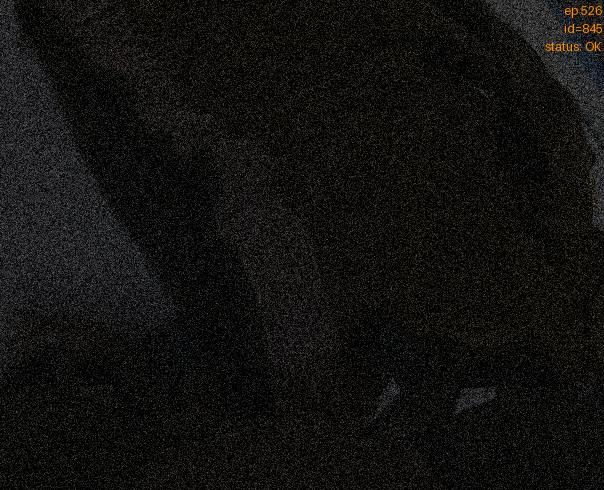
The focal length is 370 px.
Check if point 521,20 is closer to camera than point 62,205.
No
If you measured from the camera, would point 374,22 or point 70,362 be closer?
point 70,362
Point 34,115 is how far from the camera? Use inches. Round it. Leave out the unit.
6
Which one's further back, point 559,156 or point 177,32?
point 559,156
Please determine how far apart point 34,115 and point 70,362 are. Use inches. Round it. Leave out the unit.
5
